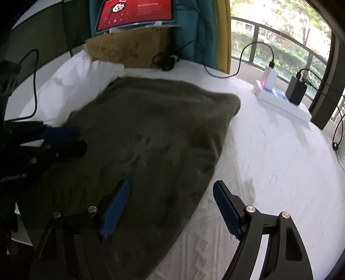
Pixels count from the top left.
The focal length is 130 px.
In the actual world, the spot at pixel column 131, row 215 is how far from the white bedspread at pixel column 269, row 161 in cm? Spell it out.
Nineteen centimetres
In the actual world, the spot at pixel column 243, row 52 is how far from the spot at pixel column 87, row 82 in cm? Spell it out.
One hundred eighty-six centimetres
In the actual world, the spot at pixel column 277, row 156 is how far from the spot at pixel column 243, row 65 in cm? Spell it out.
One hundred sixty-eight centimetres
